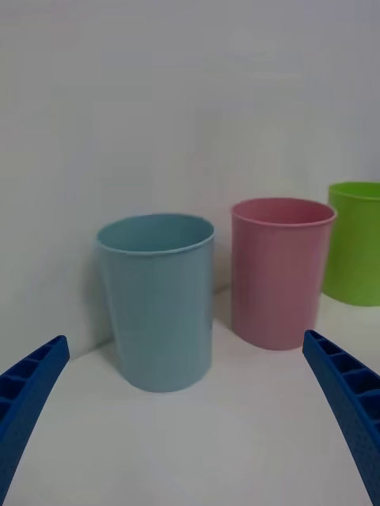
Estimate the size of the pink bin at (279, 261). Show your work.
Physical size ≈ 26.6 cm
Edge pixels: (284, 198), (284, 349)
Apparent size = 349 - 198 = 151 px
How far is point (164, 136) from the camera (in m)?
0.503
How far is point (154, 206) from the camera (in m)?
0.531
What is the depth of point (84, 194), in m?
0.454
